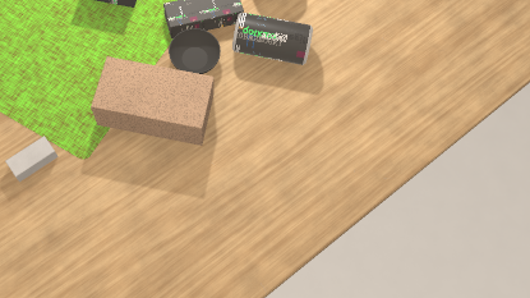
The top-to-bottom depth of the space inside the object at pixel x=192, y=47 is 25 mm.
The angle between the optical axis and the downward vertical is 22 degrees.
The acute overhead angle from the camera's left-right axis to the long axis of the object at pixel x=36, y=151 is 39 degrees.
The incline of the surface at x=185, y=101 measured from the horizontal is 0 degrees.
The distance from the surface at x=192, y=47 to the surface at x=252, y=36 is 112 mm.
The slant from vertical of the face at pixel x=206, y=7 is 90 degrees.
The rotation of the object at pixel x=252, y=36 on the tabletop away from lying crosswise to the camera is 10 degrees.
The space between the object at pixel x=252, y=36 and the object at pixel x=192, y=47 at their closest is 19 mm.
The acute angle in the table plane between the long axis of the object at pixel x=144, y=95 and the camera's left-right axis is 10 degrees.
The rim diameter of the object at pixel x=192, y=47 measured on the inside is 81 mm.
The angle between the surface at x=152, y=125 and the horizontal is 90 degrees.
